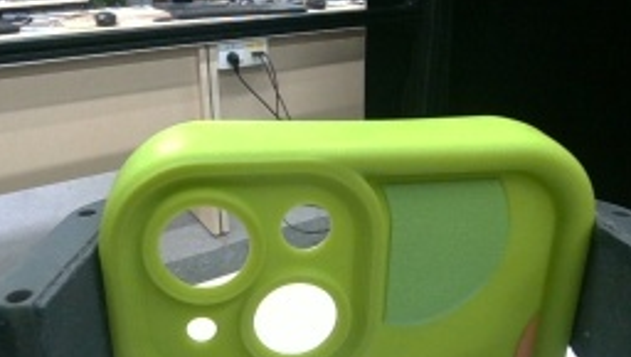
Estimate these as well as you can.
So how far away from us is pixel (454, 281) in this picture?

Roughly 3.3 inches

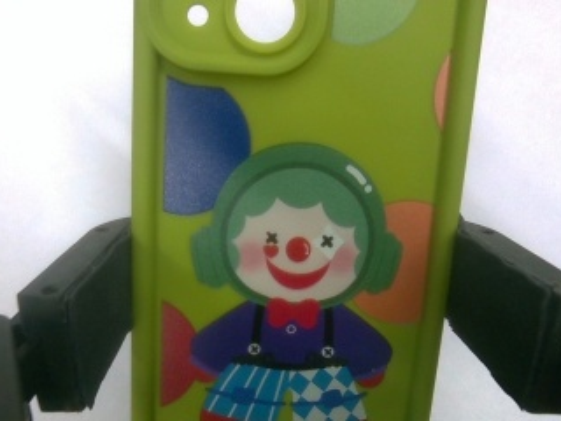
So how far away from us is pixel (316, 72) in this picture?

Roughly 3.0 inches

